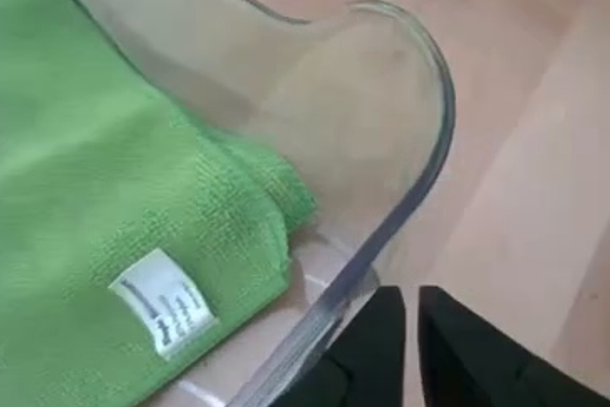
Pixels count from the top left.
Input: Determine whether the white tag seen at (153, 283) is narrower than 1.7 inches.
Output: yes
Input: What's the depth to the green cloth seen at (19, 170), in inches? Roughly is fine. Say it as you would aloud.
Output: seven inches
Input: So how far away from us is the white tag seen at (153, 283) in this picture, in inches? Roughly is fine. Say it as you would aloud.
Output: seven inches
